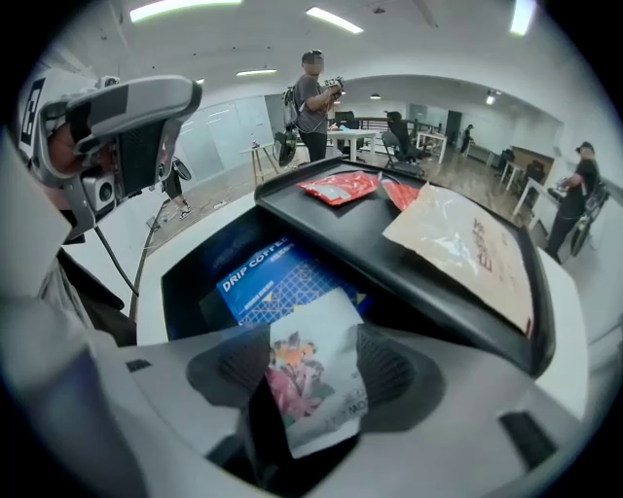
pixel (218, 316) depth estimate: 13.1 centimetres.
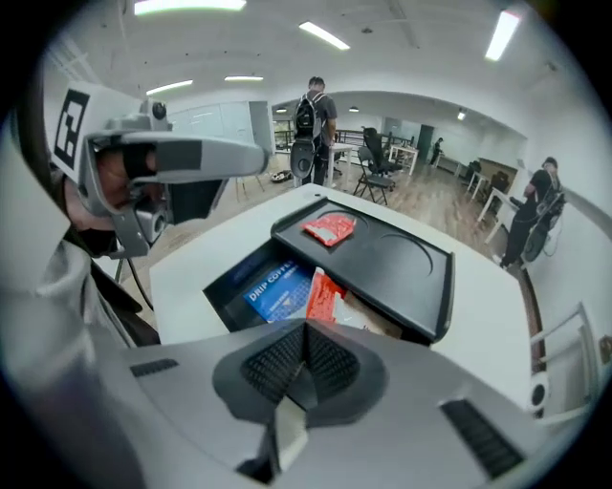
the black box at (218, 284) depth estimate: 16.7 centimetres.
